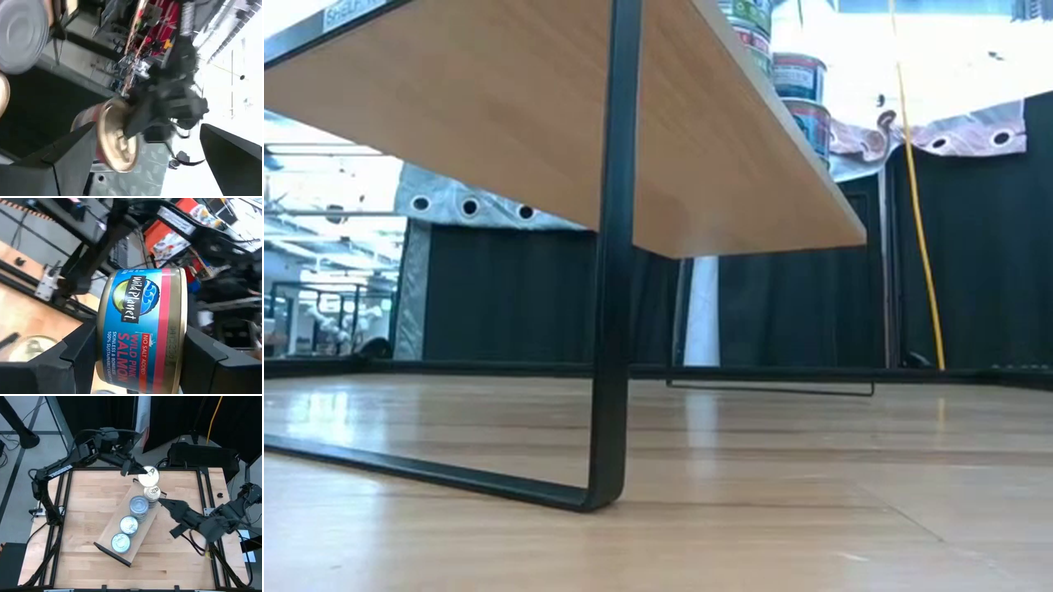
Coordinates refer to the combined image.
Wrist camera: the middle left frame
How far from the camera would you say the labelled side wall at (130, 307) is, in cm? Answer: 9.1
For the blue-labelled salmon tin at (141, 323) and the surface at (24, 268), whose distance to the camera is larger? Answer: surface at (24, 268)
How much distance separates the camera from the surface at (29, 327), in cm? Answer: 51.4
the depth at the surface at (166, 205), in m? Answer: 0.388
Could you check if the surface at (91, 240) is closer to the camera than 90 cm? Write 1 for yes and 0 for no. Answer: 1
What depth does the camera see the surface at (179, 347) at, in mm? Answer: 83
